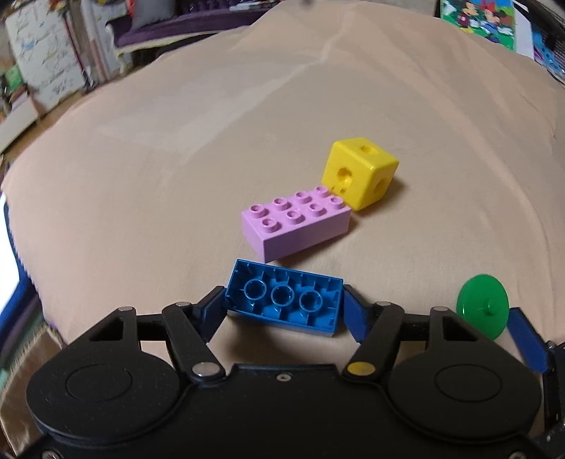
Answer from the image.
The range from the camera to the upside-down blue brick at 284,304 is 5.0 inches.
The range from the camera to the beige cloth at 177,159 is 9.6 inches.
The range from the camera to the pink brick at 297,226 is 5.9 inches.
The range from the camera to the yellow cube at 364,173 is 6.4 inches.
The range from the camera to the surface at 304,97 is 11.4 inches.
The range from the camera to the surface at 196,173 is 9.0 inches.
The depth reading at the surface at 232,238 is 7.4 inches.
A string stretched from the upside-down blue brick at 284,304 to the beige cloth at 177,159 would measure 7.6 inches.
